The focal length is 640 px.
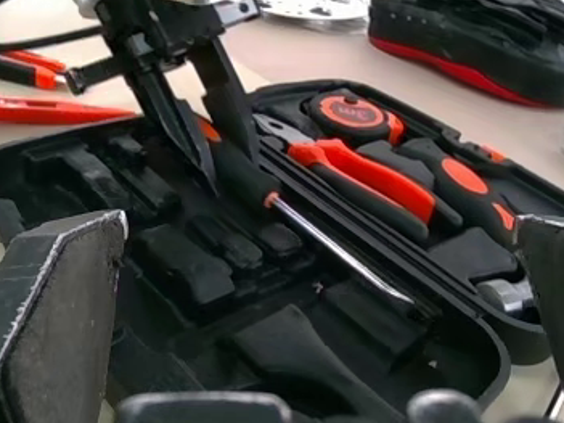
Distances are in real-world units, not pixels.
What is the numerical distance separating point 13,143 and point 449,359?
22.8 cm

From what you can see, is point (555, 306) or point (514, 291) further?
point (514, 291)

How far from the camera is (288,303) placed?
0.888 feet

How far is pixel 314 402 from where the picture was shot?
0.749ft

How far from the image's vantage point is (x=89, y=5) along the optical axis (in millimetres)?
293

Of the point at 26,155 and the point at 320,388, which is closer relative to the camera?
the point at 320,388

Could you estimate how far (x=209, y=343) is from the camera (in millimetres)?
247

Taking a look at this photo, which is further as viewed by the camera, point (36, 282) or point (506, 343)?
point (506, 343)

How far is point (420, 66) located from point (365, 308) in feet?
1.33

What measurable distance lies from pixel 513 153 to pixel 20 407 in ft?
1.57

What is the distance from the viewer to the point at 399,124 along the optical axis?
426 mm

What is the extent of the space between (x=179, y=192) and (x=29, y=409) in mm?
259

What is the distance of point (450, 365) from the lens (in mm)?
258

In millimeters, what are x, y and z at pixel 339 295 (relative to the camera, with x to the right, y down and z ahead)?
(25, 36, 278)

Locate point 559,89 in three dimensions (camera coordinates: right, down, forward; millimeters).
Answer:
(251, -111, 572)

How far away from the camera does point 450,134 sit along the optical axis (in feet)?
1.38

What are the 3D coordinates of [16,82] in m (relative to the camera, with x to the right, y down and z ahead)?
(-0.182, -0.089, 0.436)

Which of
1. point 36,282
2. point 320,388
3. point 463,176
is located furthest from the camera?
point 463,176

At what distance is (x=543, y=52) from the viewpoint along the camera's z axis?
0.57 meters

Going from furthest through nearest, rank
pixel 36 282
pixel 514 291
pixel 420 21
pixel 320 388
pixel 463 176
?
pixel 420 21, pixel 463 176, pixel 514 291, pixel 320 388, pixel 36 282

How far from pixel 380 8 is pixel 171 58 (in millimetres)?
385

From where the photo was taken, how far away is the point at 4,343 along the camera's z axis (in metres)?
0.06

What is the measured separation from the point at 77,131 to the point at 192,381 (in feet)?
0.58
